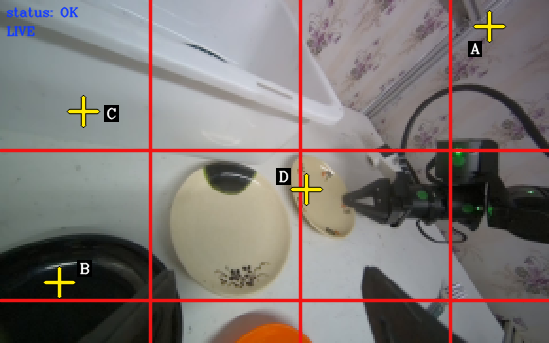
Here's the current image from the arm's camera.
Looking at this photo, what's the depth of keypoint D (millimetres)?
353
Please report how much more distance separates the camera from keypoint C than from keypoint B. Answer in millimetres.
24
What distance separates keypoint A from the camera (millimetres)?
585
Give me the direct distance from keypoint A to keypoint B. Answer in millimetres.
1051
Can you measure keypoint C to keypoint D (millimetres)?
305
